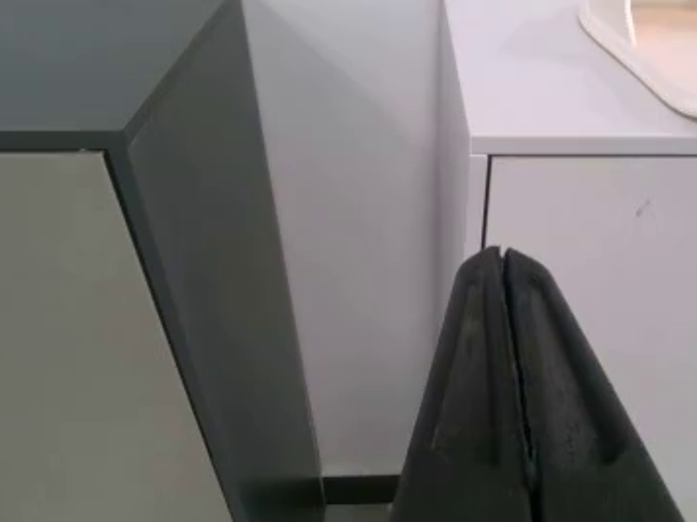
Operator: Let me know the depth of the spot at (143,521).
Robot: 49.1 cm
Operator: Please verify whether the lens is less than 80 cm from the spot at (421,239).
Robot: yes
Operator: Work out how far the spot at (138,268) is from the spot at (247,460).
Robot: 21.5 cm
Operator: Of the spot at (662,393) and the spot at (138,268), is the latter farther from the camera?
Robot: no
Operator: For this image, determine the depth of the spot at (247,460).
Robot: 49.5 cm
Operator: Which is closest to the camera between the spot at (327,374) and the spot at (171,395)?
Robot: the spot at (171,395)
